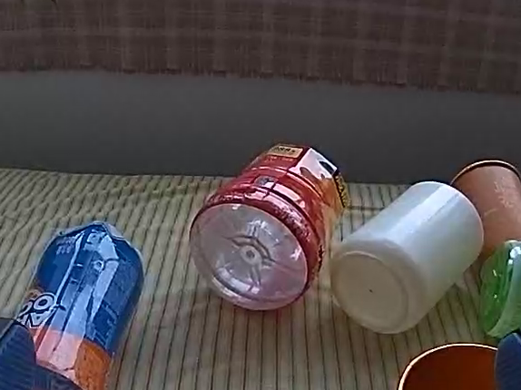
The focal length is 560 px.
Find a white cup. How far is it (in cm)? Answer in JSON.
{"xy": [411, 252], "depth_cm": 31.6}
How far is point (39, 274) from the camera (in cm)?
29.5
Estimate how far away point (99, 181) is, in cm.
48.6
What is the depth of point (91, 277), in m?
0.292
